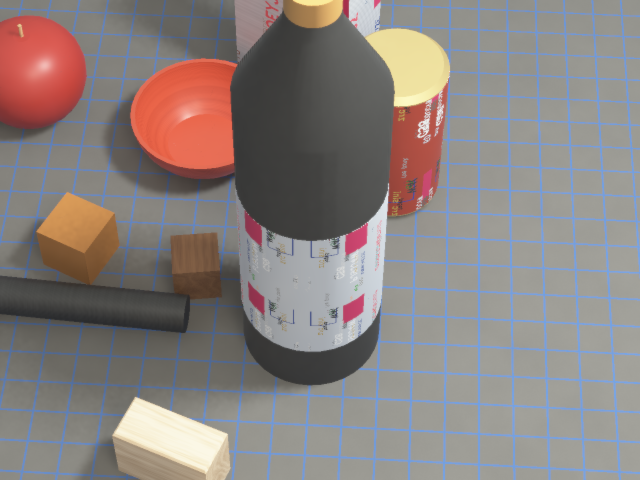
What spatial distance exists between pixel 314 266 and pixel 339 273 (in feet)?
0.06

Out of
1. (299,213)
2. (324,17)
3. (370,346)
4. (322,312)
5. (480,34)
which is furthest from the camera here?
(480,34)

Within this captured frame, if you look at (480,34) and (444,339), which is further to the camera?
(480,34)

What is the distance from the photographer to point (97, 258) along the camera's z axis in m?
1.08

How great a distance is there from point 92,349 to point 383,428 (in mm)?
194

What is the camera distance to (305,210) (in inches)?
35.19

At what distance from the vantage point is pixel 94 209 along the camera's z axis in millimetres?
1076

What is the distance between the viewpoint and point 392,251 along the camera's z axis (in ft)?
3.62

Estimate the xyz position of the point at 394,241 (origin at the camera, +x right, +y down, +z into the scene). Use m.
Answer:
(0.050, 0.001, 1.108)

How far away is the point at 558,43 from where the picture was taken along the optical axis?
1216mm

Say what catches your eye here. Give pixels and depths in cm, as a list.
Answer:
- bowl (187, 118): 116.5 cm
- cube (196, 265): 105.8 cm

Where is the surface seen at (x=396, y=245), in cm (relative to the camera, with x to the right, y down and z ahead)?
(5.1, 0.4, 110.6)

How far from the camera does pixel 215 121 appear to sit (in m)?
1.16

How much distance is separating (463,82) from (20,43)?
12.47 inches

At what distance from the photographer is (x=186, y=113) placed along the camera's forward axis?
1.17 metres

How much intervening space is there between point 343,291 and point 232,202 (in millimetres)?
187

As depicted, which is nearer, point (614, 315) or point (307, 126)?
point (307, 126)

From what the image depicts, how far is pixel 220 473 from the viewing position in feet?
3.23
